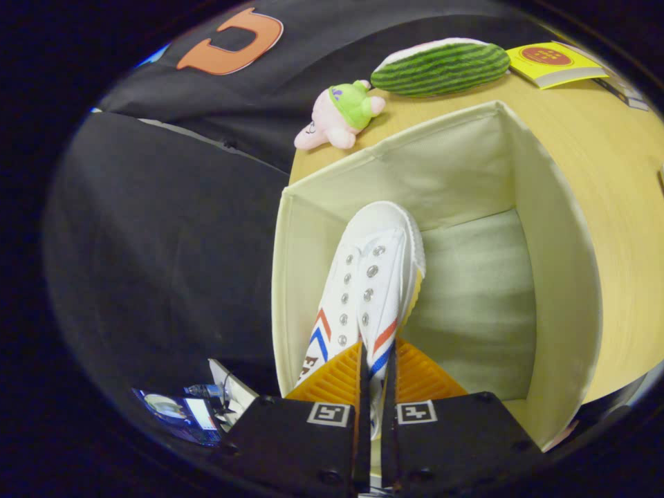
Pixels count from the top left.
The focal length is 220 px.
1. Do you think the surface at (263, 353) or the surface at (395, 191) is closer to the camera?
the surface at (395, 191)
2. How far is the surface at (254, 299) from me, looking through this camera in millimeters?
826 millimeters
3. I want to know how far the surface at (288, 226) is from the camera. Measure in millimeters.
196 millimeters
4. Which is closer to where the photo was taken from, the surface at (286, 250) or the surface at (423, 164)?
the surface at (423, 164)
